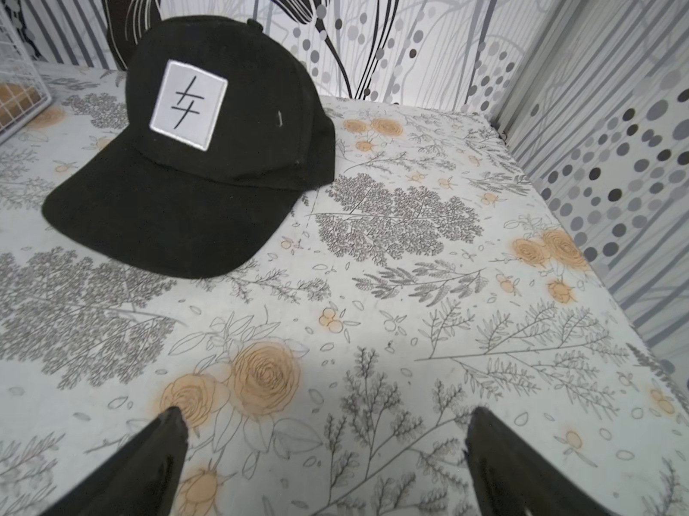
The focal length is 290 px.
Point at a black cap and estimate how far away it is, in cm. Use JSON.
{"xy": [185, 195], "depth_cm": 21.2}
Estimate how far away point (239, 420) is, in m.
0.153
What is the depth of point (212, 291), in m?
0.196
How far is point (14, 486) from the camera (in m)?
0.126
